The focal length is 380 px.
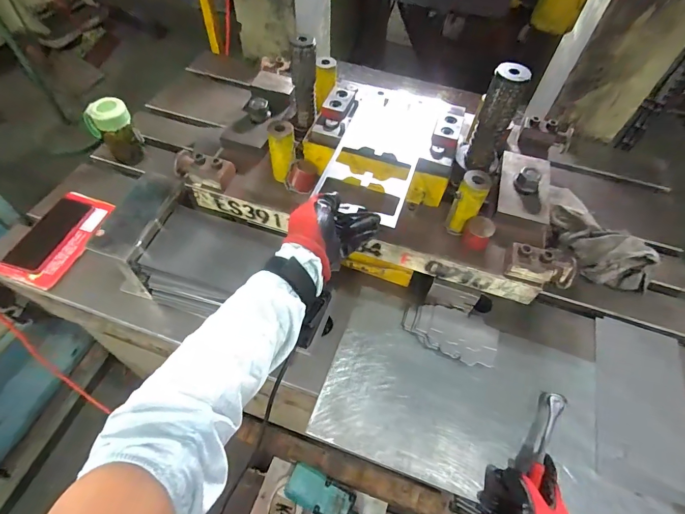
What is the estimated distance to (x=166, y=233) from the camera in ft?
1.983

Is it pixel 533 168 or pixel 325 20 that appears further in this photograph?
pixel 325 20

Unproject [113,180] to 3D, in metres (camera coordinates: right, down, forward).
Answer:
(-0.523, -0.175, 0.865)

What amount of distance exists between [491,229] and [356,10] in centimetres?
154.9

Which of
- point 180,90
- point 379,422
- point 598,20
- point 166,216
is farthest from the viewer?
point 180,90

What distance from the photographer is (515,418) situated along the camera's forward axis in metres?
0.574

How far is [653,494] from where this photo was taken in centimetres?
52.3

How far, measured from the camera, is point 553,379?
609mm

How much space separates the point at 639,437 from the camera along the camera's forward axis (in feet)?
1.836

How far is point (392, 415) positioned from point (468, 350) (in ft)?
0.511

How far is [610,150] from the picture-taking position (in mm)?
959

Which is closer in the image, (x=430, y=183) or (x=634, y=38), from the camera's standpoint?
(x=430, y=183)

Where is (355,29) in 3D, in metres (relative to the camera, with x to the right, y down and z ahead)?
(0.063, -1.053, 1.758)

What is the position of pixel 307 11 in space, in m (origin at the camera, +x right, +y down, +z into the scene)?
(-0.094, -0.661, 1.023)

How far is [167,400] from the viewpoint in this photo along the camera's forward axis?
0.286 m

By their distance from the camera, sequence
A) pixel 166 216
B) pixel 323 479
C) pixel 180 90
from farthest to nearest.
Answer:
pixel 323 479, pixel 180 90, pixel 166 216

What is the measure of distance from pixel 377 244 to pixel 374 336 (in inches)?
6.27

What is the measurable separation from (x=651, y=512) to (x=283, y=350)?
0.551 m

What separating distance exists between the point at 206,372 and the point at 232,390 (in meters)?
0.026

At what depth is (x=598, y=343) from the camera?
0.648 metres

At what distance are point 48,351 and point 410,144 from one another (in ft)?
4.621

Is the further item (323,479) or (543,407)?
(323,479)

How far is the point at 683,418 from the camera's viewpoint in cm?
57.8
